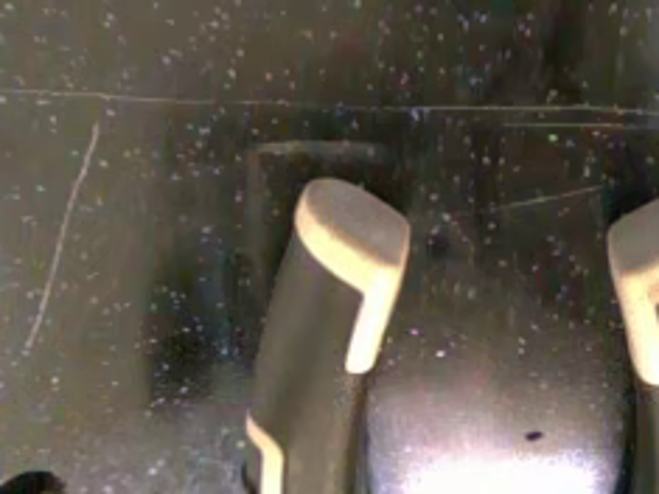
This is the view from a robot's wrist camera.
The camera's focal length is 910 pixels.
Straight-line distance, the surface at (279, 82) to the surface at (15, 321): 1.7 inches.
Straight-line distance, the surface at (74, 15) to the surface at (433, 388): 2.3 inches.
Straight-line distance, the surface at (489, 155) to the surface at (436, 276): 0.6 inches.
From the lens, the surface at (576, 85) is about 3.8 inches away.
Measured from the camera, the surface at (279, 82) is 4.0 inches away.
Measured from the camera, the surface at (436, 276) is 4.2 inches away.
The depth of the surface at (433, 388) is 4.4 inches.
